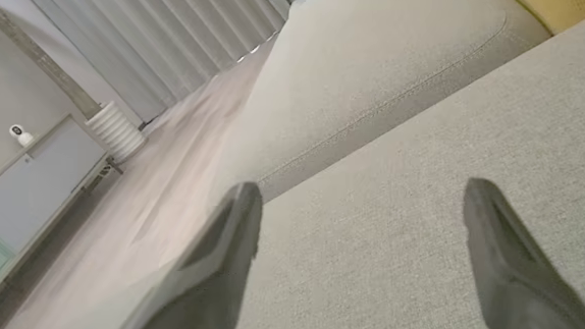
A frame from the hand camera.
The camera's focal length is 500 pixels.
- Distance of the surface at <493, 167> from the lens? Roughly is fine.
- It's about 1 ft away.
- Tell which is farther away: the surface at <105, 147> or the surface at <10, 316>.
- I think the surface at <105, 147>.
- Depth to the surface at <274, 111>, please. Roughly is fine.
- Looks like 3 ft.
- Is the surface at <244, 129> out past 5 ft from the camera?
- No
